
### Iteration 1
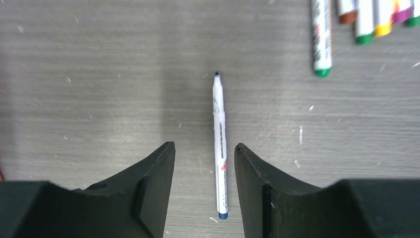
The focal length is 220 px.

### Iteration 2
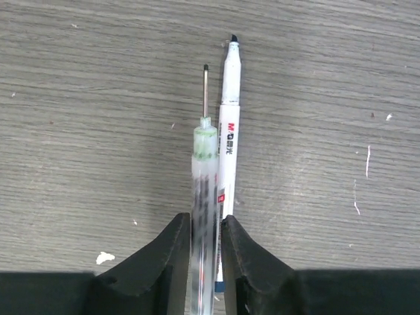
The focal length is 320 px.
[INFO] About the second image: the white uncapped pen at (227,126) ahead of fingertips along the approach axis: 3.9 cm
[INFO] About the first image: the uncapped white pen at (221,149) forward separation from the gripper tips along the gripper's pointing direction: 1.9 cm
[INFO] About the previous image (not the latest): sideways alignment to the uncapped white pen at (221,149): Right by 1.5 cm
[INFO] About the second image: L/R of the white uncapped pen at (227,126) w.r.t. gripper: Right
